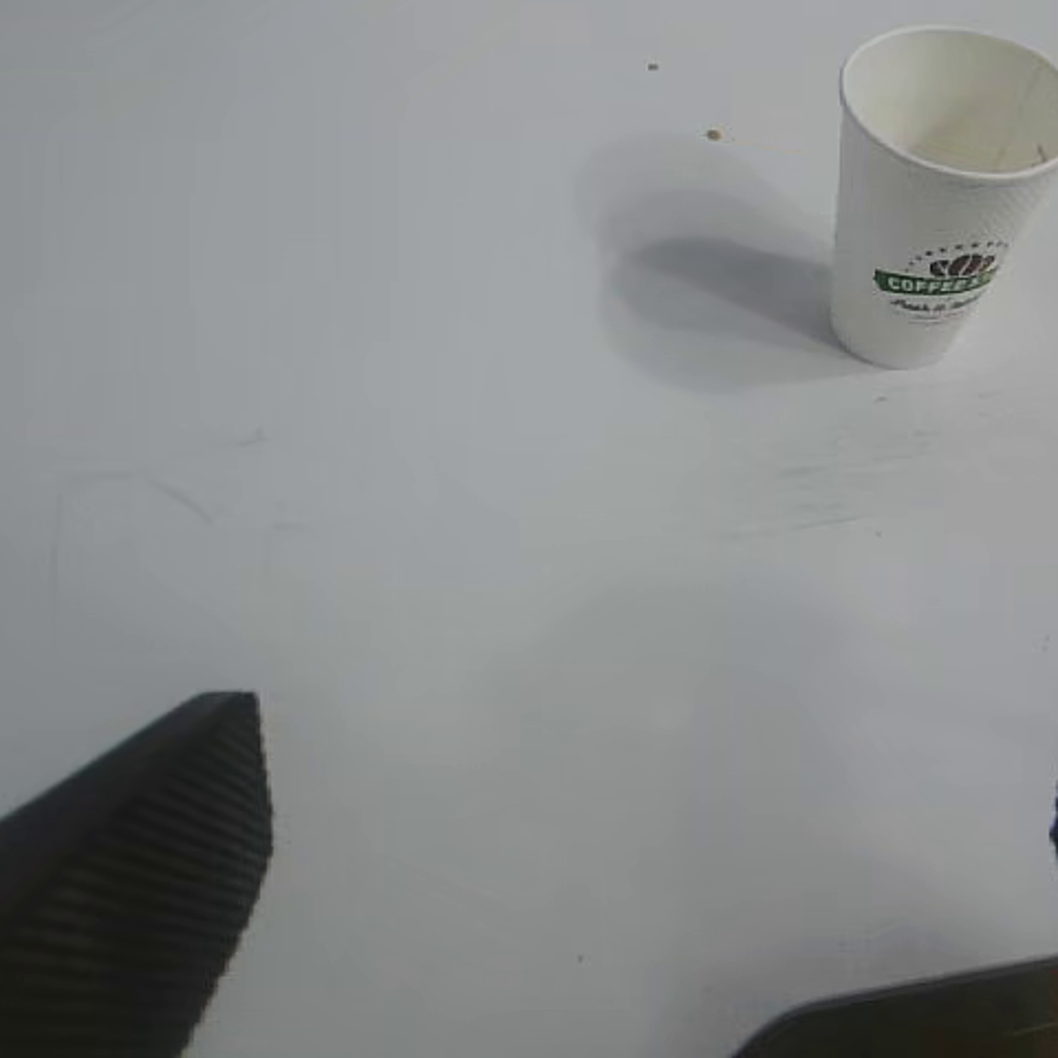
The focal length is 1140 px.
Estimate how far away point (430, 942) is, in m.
0.340
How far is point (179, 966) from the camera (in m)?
0.103
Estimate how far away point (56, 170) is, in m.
0.514
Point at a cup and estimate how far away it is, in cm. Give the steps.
Pixel: (962, 122)
Opposite edges: (838, 194), (1036, 202)
Size in the image = sqrt((1036 - 838)**2 + (202 - 194)**2) = 198 px
True size ~ 7.3 cm
Depth = focal length * true size / size in the image = 1140 * 7.3 / 198 = 42.0 cm
